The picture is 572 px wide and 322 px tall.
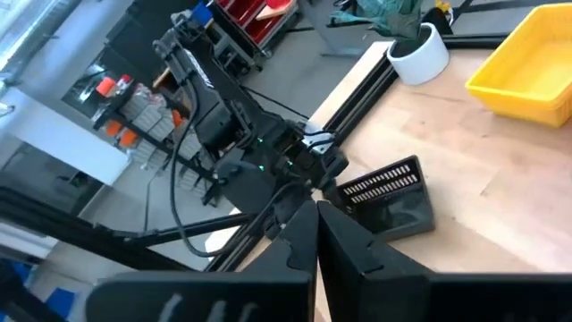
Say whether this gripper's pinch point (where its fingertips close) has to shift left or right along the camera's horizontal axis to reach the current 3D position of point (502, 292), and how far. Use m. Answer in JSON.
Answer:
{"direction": "right", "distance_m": 0.016}

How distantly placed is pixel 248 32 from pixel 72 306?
3995 millimetres

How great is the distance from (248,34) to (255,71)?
0.570 m

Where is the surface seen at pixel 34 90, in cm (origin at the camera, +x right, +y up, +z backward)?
(-344.4, 98.9, -392.6)

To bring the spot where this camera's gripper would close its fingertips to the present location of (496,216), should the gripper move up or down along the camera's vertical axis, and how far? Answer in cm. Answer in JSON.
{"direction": "down", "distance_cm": 4.7}

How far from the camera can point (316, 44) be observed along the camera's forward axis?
332.1 cm

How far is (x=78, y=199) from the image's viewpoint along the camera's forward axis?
15.225 ft

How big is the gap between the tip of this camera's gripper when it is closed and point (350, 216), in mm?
407

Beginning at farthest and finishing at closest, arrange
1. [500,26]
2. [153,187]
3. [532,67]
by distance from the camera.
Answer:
[153,187] > [500,26] > [532,67]

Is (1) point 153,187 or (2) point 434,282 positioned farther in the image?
(1) point 153,187

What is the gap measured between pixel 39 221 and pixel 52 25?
15.002 feet

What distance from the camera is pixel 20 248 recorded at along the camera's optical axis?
13.514 feet

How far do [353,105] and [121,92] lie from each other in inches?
86.02

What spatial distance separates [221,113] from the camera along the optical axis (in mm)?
401

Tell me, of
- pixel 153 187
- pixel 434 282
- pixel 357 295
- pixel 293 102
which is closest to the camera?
pixel 434 282

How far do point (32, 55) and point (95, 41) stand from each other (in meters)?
0.772

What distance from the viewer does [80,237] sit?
0.497 meters

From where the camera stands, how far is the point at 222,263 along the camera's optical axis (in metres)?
0.671

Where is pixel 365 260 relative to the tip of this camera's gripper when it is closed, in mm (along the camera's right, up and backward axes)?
(7, -3, 46)

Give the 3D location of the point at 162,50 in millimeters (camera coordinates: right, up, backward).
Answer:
(-207, 187, -480)

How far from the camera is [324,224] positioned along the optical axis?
0.284ft

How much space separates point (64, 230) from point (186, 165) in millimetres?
2198

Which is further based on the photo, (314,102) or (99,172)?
(99,172)

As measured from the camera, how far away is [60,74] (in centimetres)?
394.8

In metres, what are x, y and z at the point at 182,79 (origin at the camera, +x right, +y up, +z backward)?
(-0.161, 0.130, -0.447)

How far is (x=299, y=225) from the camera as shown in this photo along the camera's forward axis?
0.082 m
